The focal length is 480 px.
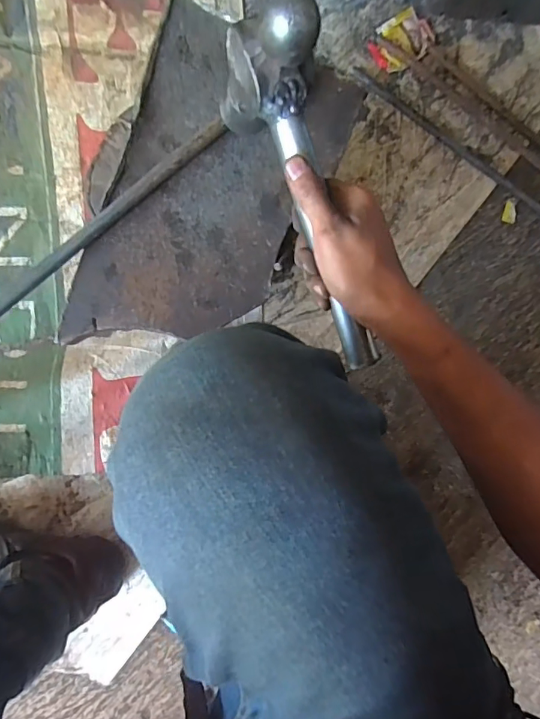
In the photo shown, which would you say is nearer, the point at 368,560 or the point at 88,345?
the point at 368,560

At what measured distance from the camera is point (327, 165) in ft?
1.41

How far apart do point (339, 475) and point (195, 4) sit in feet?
1.38

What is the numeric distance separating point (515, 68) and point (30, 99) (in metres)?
0.67

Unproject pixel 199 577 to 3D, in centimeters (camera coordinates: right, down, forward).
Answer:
(-2.4, 7.6, 16.1)

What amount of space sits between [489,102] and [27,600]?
34.39 inches

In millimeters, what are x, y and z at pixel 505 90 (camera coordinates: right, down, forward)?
(349, -397, 719)

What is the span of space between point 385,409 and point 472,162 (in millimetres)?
384

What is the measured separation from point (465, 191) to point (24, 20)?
62.0 cm

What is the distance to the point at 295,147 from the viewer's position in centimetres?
33.8

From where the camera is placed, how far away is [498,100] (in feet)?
2.33

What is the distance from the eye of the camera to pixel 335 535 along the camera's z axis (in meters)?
0.16

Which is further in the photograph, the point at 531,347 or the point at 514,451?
the point at 531,347

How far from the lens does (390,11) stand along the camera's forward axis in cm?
69.3

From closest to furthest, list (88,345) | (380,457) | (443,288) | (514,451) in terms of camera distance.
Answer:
(380,457) → (514,451) → (88,345) → (443,288)

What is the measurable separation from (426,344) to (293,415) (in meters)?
0.18

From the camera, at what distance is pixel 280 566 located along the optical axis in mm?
159

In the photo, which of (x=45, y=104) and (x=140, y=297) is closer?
(x=140, y=297)

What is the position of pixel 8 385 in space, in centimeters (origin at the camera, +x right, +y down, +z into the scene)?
(-30.8, 3.2, 56.5)

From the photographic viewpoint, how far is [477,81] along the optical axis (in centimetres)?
71.0

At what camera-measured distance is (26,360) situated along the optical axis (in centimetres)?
59.5

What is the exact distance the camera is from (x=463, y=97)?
0.70 meters

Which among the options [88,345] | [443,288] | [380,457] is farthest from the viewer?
[443,288]
